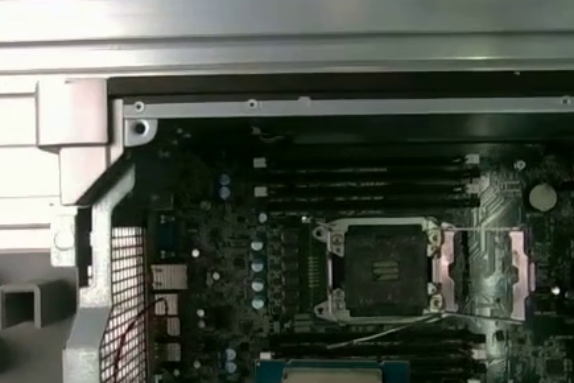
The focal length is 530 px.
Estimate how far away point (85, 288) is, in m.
0.24
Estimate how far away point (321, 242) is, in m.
0.38
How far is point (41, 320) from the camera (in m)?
0.35
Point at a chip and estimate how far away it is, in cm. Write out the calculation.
Position in the image: (385, 258)
Endpoints: (385, 225), (385, 314)
Apparent size = 314 - 225 = 89 px
Real size ~ 6.4 cm
Distance = focal length * real size / apparent size = 530 * 6.4 / 89 = 38.1 cm
